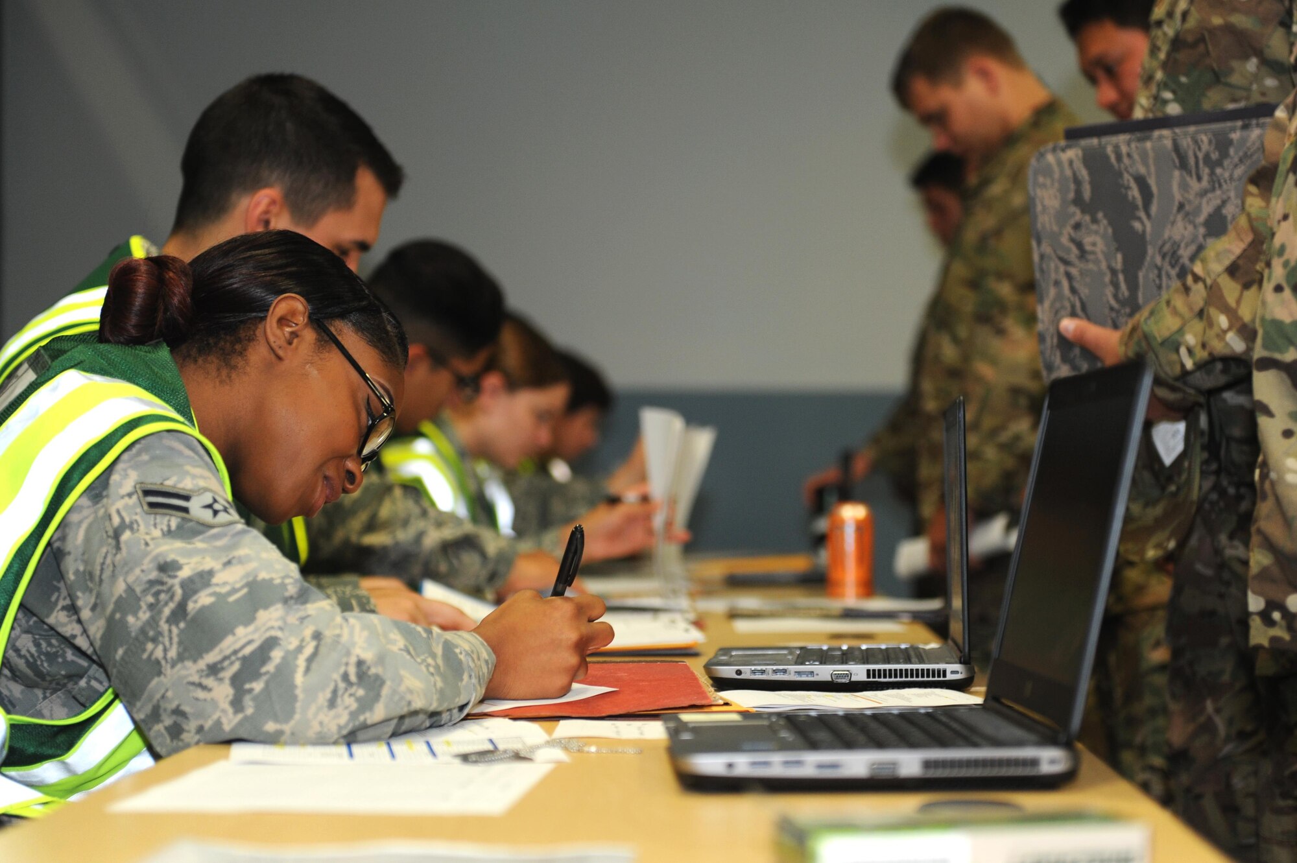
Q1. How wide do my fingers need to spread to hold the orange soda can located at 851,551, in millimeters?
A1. 60 mm

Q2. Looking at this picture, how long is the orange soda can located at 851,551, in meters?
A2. 0.133 m

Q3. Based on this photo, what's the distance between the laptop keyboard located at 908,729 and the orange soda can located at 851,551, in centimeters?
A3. 127.1 cm

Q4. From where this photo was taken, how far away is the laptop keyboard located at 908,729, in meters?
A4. 1.107 m

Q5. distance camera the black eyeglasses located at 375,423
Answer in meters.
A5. 1.359 m

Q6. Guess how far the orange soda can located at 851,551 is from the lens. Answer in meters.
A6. 2.373 m

